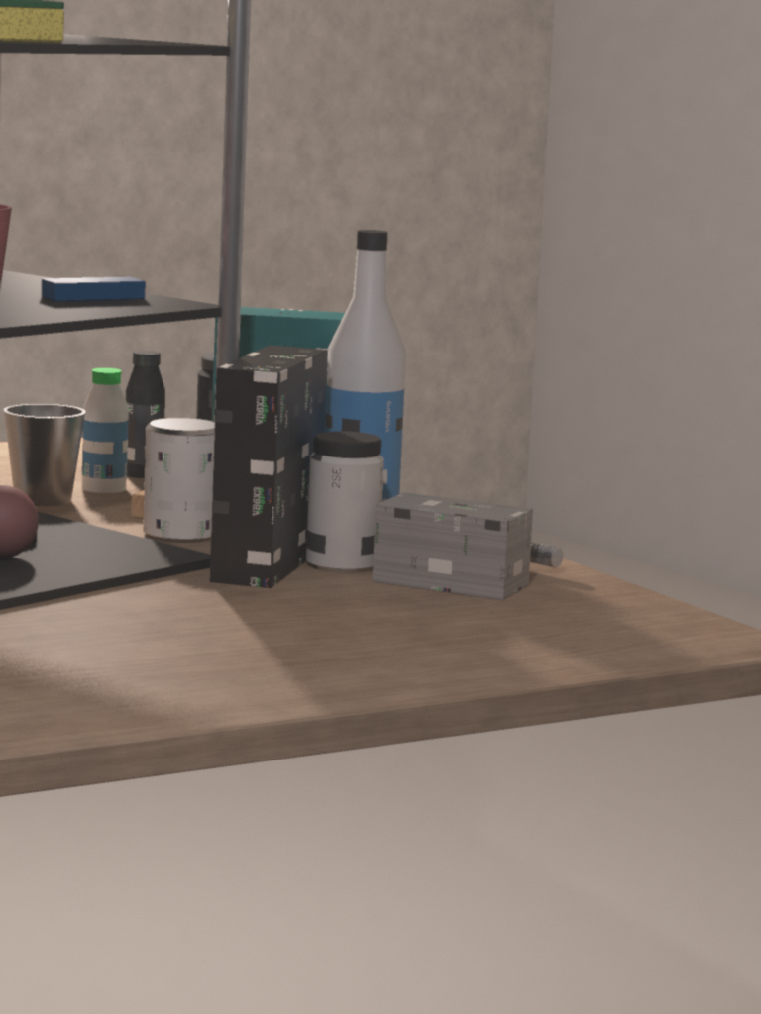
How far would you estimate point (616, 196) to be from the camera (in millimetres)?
6180

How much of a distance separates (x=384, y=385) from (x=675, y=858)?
5.956ft

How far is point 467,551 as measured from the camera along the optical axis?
2312mm

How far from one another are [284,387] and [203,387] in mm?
529

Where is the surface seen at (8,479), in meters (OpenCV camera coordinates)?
(-0.396, -0.029, 2.746)

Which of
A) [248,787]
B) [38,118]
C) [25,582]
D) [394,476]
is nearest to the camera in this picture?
[25,582]

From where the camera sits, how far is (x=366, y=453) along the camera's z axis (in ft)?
7.753

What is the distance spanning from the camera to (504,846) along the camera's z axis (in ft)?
13.524

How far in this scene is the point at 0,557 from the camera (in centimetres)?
232.6

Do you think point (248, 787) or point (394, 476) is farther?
point (248, 787)

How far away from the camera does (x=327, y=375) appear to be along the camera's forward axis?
8.236 feet

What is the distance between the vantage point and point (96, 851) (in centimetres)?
401.3

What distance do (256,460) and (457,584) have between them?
0.213m

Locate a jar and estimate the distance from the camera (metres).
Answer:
(344, 501), 2.364 metres

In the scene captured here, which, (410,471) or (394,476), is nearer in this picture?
(394,476)

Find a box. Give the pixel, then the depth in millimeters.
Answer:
(265, 462), 2291 millimeters

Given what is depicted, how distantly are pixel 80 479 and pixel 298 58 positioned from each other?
3.261 metres

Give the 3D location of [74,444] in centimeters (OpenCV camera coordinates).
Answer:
(-31.0, -6.4, 261.9)

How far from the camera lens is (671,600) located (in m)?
2.337
